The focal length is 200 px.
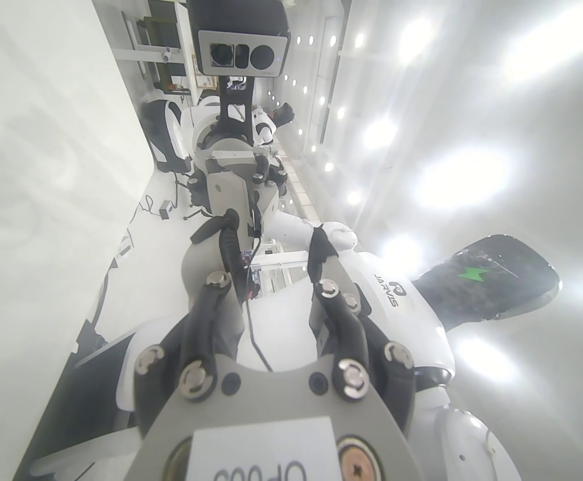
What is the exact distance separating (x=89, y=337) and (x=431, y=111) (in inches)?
204.68

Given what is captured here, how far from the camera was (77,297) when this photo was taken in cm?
31.8

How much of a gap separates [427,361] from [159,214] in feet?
8.399

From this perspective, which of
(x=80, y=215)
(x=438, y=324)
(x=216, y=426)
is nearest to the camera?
(x=216, y=426)

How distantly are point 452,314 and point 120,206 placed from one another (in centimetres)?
78.5

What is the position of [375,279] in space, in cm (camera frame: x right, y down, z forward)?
(19.1, 8.2, 41.0)

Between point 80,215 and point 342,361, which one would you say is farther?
point 80,215

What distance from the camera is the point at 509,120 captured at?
2811 millimetres

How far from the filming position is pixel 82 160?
354mm

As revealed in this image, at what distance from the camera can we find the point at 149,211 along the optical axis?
2.061 meters

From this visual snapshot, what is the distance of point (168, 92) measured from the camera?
247.7 centimetres

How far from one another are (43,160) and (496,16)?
5.068 meters

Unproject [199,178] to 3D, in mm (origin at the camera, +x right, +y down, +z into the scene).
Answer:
(-67, -50, 170)

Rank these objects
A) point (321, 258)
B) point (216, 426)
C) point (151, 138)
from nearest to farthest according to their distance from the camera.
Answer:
point (216, 426) < point (321, 258) < point (151, 138)

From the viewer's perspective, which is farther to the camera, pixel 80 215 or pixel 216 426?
pixel 80 215

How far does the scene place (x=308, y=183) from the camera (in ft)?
22.236

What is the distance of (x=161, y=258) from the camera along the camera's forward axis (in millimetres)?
2244

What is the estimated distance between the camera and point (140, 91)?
2.113 m

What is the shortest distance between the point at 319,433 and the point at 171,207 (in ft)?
9.626

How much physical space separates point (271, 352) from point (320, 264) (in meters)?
0.326

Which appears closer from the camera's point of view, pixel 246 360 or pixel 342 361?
pixel 342 361

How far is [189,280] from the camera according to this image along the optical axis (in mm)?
100

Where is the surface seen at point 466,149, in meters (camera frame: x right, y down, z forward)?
(3.018, -1.447, 3.291)
